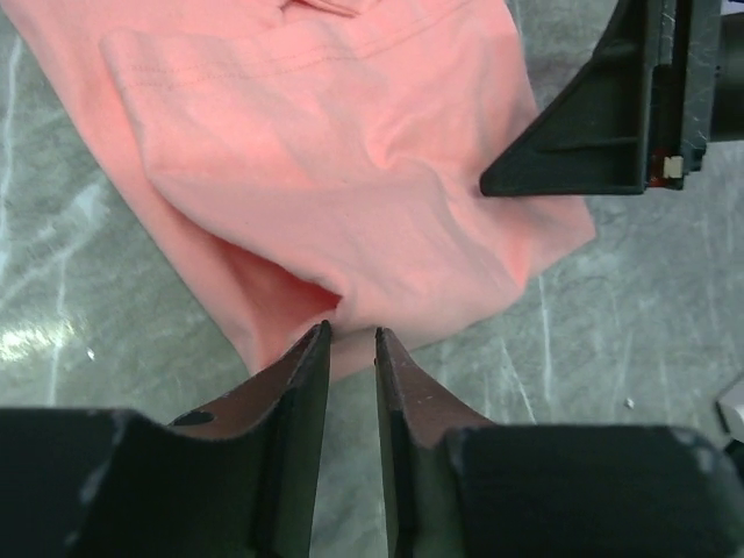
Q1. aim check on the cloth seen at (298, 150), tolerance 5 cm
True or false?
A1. True

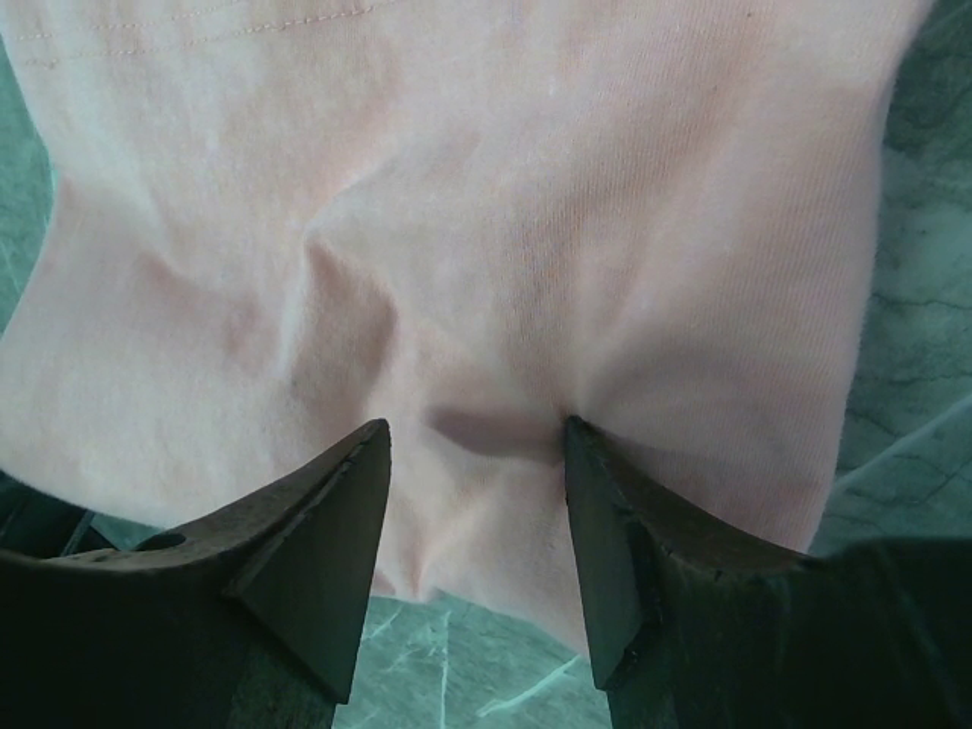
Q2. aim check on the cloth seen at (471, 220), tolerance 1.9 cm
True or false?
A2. False

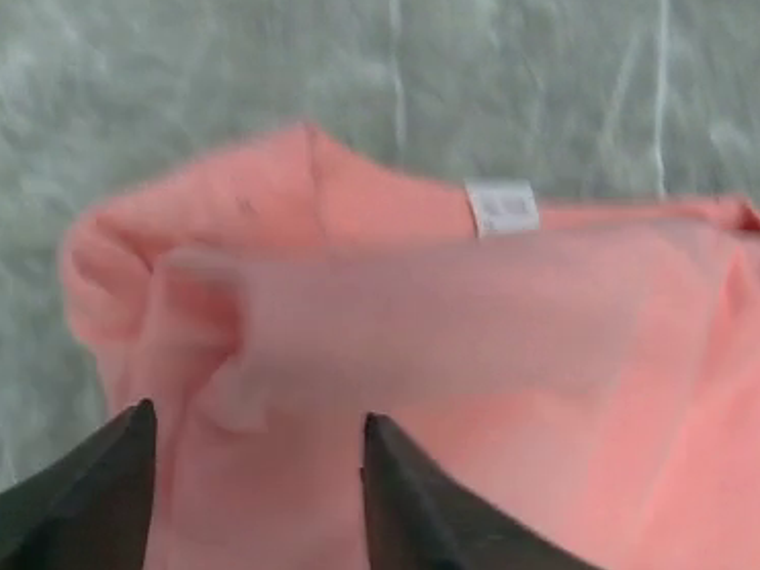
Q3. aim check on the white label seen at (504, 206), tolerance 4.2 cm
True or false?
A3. False

